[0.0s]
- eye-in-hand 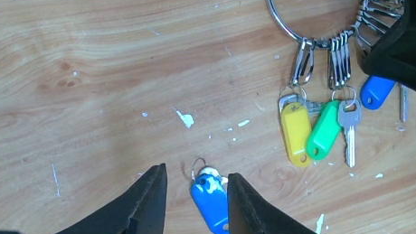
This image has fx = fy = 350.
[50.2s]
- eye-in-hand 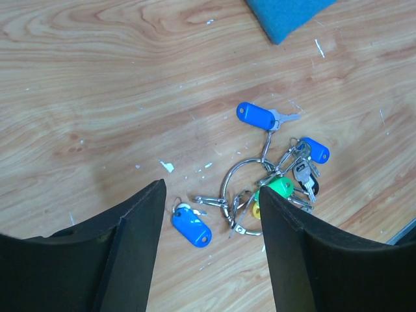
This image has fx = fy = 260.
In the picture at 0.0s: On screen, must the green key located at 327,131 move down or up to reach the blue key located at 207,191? Down.
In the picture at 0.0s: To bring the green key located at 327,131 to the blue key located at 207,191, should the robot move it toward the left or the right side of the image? Left.
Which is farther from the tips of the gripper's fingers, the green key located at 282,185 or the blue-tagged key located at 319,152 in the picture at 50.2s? The blue-tagged key.
